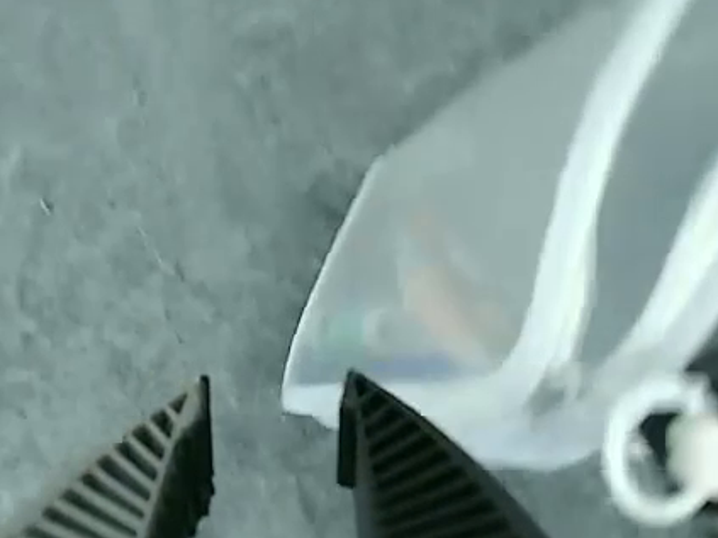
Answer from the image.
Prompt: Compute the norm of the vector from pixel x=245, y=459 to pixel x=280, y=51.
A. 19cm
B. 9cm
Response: A

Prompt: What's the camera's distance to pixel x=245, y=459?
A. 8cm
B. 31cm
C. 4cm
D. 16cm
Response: B

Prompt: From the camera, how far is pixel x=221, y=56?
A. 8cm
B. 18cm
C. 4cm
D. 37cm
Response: D

